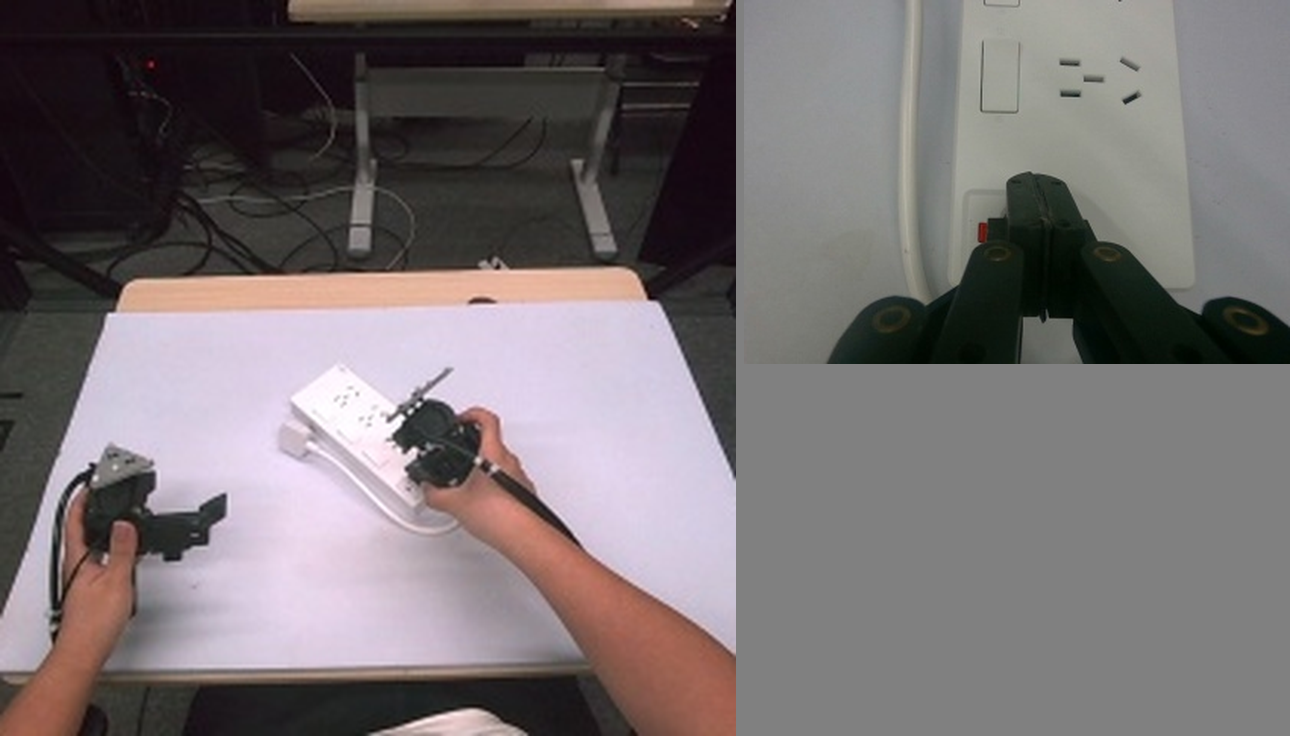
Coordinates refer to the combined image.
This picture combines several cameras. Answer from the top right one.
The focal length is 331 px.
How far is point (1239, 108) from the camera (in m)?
0.15
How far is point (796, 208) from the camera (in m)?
0.13
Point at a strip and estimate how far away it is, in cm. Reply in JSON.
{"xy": [1093, 128], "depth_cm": 12.0}
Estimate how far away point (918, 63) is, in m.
0.13
